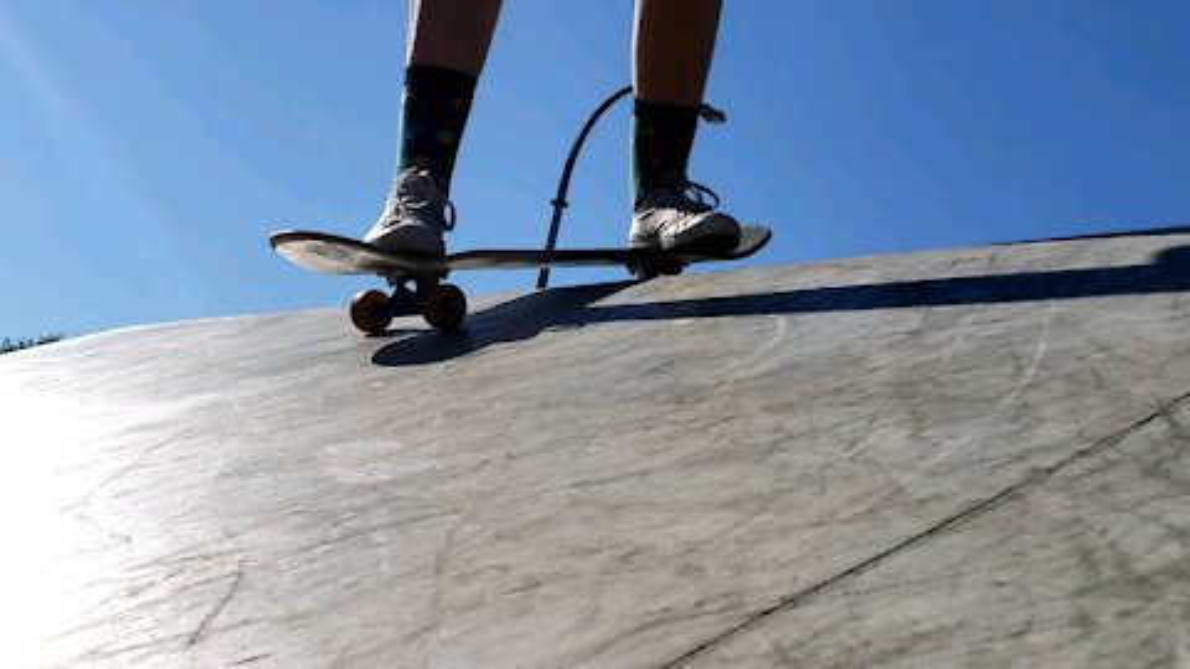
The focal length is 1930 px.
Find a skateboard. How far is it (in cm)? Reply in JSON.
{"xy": [435, 271], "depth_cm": 281.7}
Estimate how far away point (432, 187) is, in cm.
279.5
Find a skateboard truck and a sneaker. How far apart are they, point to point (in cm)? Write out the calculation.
Skateboard truck: pixel (410, 303), depth ≈ 286.0 cm
Sneaker: pixel (683, 219), depth ≈ 298.9 cm
Difference in the image plane ≈ 43.2 cm
Depth difference = 298.9 - 286.0 = 12.9 cm
Total distance = √(difference in the image plane² + depth difference²) = √(43.2² + 12.9²) = 45.1 cm
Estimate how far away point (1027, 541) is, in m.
1.664
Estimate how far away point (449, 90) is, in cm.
285.8
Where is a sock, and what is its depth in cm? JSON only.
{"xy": [435, 120], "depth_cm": 283.7}
